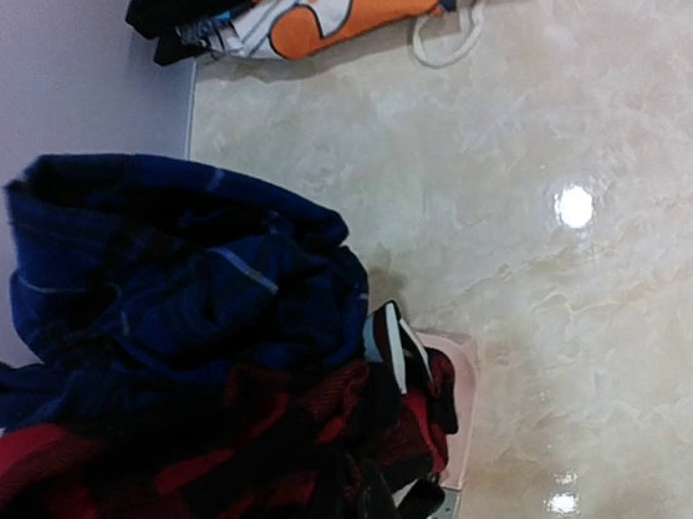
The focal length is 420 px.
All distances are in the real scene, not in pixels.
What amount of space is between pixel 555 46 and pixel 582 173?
3.35 inches

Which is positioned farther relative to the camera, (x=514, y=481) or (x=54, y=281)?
(x=514, y=481)

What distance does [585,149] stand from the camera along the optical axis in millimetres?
214

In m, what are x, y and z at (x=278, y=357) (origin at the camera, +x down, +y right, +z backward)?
(0.031, -0.022, -0.130)

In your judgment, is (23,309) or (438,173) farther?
(438,173)

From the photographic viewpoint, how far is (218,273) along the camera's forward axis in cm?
12.2

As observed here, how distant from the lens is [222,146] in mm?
337

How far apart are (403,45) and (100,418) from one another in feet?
0.915

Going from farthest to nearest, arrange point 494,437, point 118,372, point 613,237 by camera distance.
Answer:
point 494,437 > point 613,237 > point 118,372

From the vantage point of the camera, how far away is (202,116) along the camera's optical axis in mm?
352

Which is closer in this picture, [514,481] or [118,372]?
[118,372]

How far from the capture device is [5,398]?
103 mm

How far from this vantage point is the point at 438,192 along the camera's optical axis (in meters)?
0.254

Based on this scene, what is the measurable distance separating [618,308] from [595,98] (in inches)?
4.86

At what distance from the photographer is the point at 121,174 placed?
111 mm

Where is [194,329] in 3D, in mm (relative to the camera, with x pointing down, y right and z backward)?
(20, -43, -113)

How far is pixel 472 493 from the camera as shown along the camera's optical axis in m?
0.230

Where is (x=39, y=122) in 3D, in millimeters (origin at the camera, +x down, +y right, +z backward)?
(-111, -249, -269)

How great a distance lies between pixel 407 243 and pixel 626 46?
0.632 ft

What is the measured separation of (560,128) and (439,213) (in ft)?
0.299

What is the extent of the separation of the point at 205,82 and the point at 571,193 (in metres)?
0.318

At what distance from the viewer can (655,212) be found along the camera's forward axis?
194 mm

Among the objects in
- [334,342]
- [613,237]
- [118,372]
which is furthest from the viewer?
[613,237]
